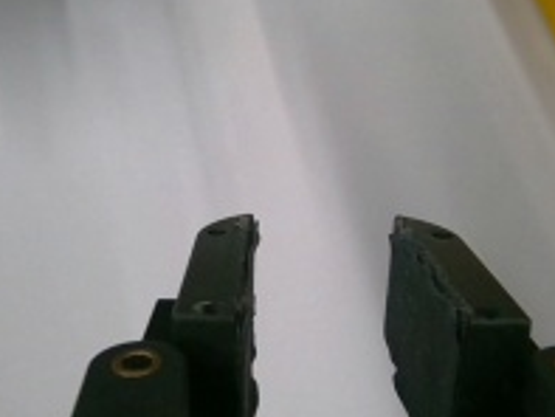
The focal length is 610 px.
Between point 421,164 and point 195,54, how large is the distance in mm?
117

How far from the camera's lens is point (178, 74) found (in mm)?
287

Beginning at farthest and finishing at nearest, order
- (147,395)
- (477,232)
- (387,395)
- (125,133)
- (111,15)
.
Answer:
(111,15), (125,133), (477,232), (387,395), (147,395)

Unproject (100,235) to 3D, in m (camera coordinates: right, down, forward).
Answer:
(-0.075, 0.011, 0.258)

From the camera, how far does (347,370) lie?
23.1 cm

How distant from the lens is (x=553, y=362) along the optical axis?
0.227 feet

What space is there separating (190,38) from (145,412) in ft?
0.84

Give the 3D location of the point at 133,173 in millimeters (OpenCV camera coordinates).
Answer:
(-63, -15, 269)

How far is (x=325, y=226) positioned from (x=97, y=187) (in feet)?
0.33

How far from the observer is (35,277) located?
252 millimetres

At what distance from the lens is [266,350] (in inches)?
9.26

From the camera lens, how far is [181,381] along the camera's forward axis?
0.07 metres

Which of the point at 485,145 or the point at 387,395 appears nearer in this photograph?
the point at 387,395

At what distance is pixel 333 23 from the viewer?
0.29m

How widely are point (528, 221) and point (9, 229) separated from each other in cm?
21.7

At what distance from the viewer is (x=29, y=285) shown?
251mm

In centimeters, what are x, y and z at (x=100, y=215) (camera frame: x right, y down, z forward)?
(-7.6, 0.3, 26.2)

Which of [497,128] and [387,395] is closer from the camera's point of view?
[387,395]

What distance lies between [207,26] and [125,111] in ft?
0.19

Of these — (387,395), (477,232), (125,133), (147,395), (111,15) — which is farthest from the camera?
(111,15)

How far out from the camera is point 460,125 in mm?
267

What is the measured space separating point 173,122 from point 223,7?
68 mm

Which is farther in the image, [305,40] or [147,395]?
[305,40]
